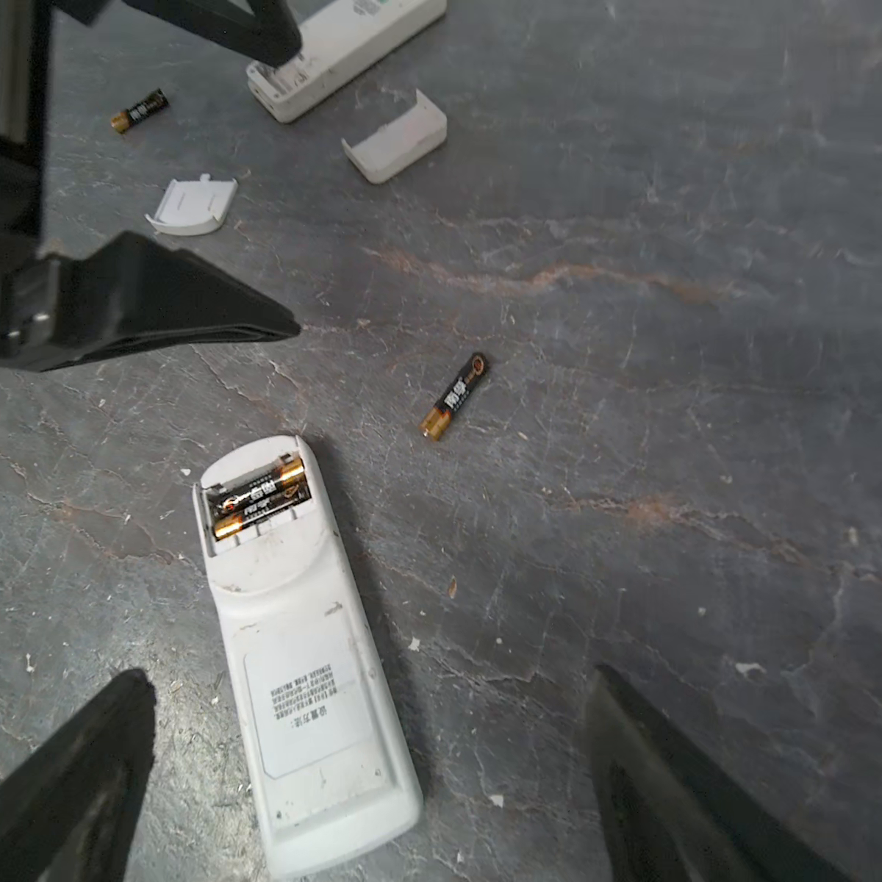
Q1. Which way in the image, up or down, should the robot move the battery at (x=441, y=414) to put it at the white remote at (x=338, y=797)?
A1. down

Q2. is the battery on the right or left of the robot hand in this shot?
A2. right

